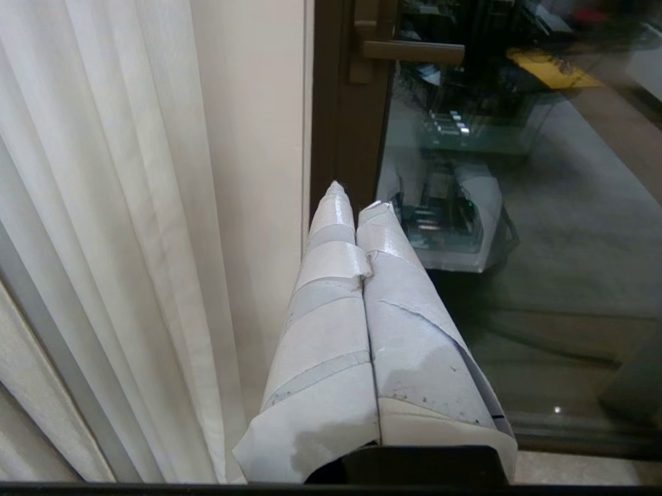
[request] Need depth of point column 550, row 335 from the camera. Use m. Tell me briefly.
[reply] About 0.894 m.
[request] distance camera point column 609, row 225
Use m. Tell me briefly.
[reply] Roughly 0.710 m from the viewpoint.
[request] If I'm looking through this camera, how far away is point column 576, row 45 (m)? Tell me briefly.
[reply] Somewhere near 0.537 m.
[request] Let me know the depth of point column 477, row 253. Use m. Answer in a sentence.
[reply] I'd estimate 0.791 m.
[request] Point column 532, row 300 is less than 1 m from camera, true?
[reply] Yes
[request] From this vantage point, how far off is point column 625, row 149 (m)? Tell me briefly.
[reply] About 0.625 m.
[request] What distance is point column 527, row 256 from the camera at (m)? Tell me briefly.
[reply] Close to 0.772 m.
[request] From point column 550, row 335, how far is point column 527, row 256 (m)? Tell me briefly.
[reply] Straight line: 0.223 m.
